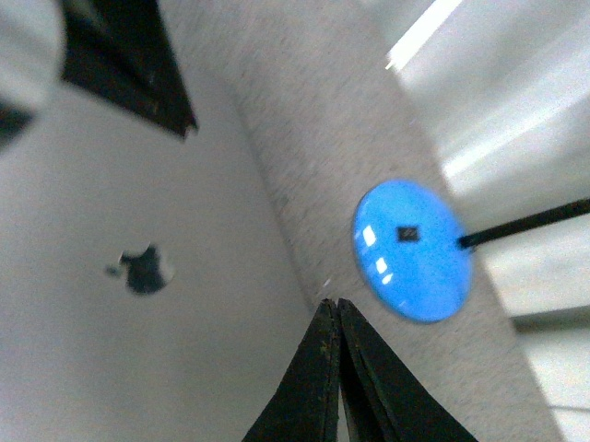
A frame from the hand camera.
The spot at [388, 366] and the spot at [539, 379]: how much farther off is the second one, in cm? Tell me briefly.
by 30.4 cm
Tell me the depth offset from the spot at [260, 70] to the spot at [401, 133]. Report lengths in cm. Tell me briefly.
Around 7.1 cm, I think.
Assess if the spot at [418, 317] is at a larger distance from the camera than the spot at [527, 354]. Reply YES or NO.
NO
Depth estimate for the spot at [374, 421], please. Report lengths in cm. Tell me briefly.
Around 6.6 cm.
